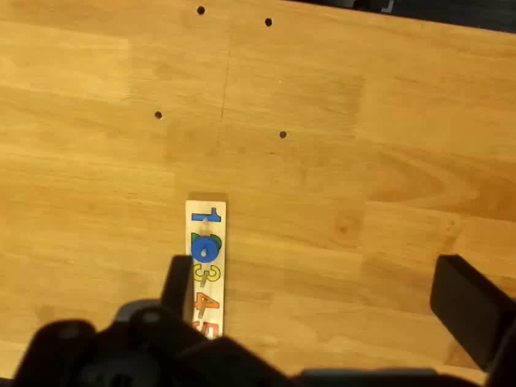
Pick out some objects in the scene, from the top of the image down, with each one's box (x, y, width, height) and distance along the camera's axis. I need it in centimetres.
wooden number puzzle board: [185, 200, 41, 139]; 60.6 cm
blue ring: [191, 236, 28, 27]; 60.9 cm

